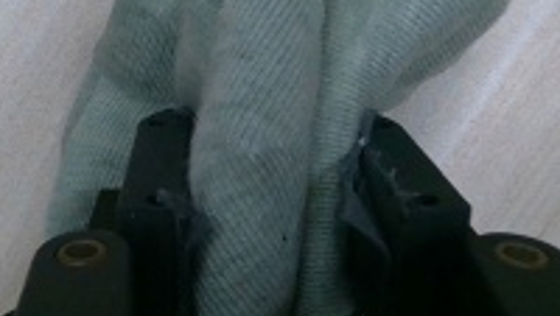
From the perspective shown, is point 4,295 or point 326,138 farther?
point 4,295

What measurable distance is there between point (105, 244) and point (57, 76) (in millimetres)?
58

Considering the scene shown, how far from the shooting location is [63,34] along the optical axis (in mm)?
118

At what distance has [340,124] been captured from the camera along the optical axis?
9.0cm

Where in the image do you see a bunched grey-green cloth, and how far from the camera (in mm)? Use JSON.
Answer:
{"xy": [278, 74], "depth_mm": 83}

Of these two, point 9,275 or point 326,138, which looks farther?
point 9,275

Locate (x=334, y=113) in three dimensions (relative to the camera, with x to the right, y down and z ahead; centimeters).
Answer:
(0.8, -0.7, 9.0)

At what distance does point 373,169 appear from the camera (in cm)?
8.7

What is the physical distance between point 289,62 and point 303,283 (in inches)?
1.24

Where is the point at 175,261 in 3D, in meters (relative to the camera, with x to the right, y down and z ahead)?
(-0.014, 0.013, 0.077)

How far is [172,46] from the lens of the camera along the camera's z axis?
3.77 inches

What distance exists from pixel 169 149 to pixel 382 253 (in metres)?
0.033

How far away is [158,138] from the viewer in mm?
91

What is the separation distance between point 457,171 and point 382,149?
0.041 m

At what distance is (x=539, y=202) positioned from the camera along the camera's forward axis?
12.7 centimetres

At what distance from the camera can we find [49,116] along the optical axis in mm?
119

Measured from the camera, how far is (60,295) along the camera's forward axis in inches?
2.51
